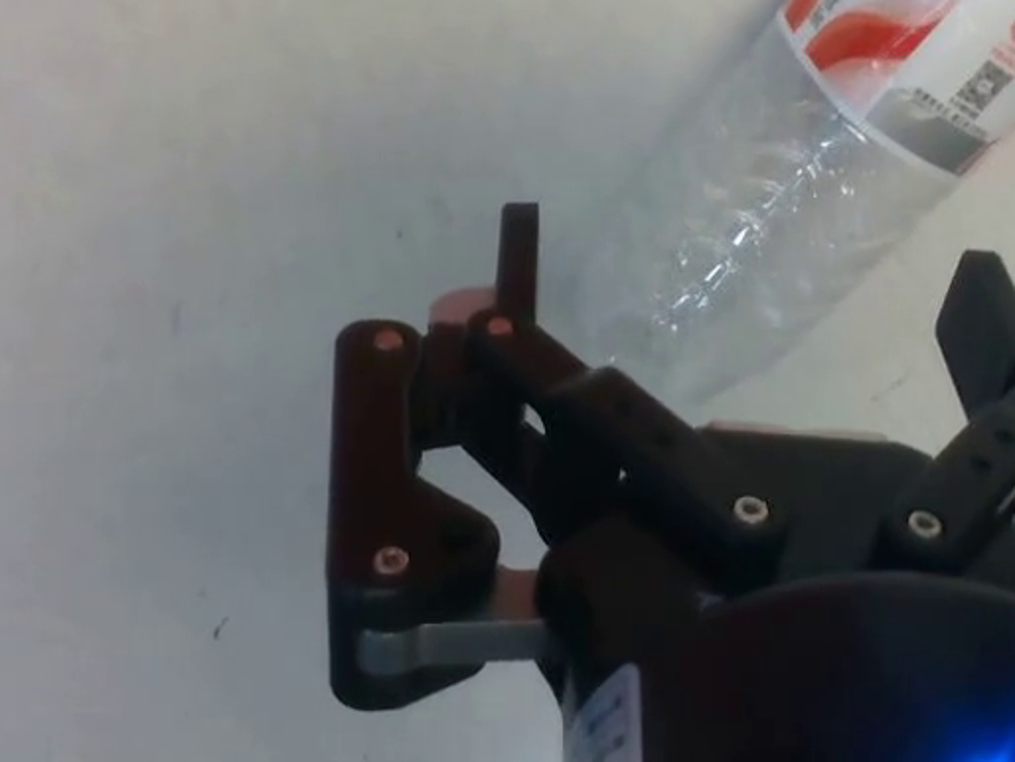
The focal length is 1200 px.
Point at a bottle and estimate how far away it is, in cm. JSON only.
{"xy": [923, 42], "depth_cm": 29.7}
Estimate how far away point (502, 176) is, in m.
0.379
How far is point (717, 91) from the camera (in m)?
0.355
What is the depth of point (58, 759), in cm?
57.2
